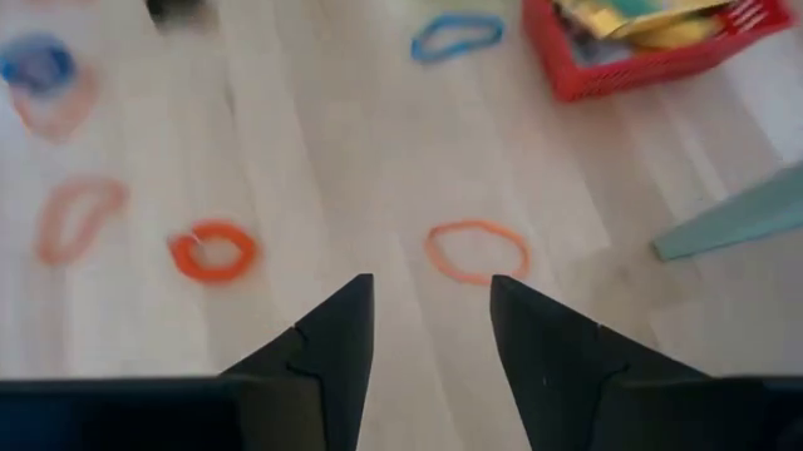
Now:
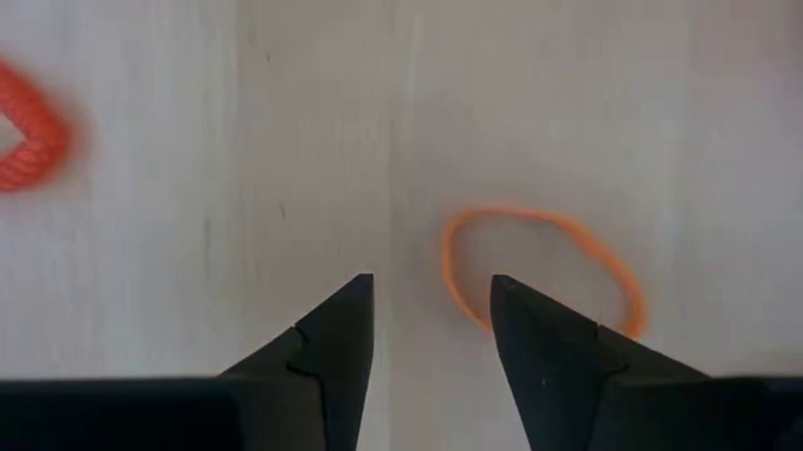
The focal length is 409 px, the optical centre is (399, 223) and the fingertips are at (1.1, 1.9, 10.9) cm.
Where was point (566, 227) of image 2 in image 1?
[481, 224]
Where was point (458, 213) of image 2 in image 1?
[429, 230]
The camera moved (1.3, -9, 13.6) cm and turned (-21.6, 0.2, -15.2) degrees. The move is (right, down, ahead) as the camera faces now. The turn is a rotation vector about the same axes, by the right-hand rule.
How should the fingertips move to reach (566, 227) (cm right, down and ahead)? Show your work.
Same point in image 1: (481, 224)
Lens distortion: small
With the camera's turn undone = (481, 224) rotated by (21.6, -0.2, 15.2) degrees = (503, 88)
Shift in y = 88 - 227 = -139 px
Pixels from centre = 88 - 223 = -135 px
Depth = (focal length * move down - pixels from centre * move ahead) / shift = (409 * (-9) - (-135) * 13.6) / (-139) = (-3681 - (-1836)) / (-139) = -1845 / (-139) = 13.3 cm
Right of the camera = (x - centre x) * depth / focal length = (566 - 399) * 13.3 / 409 = 5.4 cm
Down from the camera = (y - centre y) * depth / focal length = (227 - 223) * 13.3 / 409 = 0.1 cm
Offset = (right, down, depth) - fingertips = (5.4, 0.1, 13.3) - (1.1, 1.9, 10.9) = (4.3, -1.8, 2.4) cm
Would the fingertips close on that exact spot? no
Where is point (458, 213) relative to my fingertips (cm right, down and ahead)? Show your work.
Same point in image 1: (429, 230)
Lens distortion: small
With the camera's turn undone = (429, 230) rotated by (21.6, -0.2, 15.2) degrees = (448, 79)
Shift in y = 79 - 213 = -134 px
Pixels from centre = 79 - 223 = -144 px
Depth = (focal length * move down - pixels from centre * move ahead) / shift = (409 * (-9) - (-144) * 13.6) / (-134) = (-3681 - (-1958.4)) / (-134) = -1722.6 / (-134) = 12.9 cm
Right of the camera = (x - centre x) * depth / focal length = (458 - 399) * 12.9 / 409 = 1.9 cm
Down from the camera = (y - centre y) * depth / focal length = (213 - 223) * 12.9 / 409 = -0.3 cm
Offset = (right, down, depth) - fingertips = (1.9, -0.3, 12.9) - (1.1, 1.9, 10.9) = (0.8, -2.2, 2.0) cm
Would the fingertips close on that exact spot? no
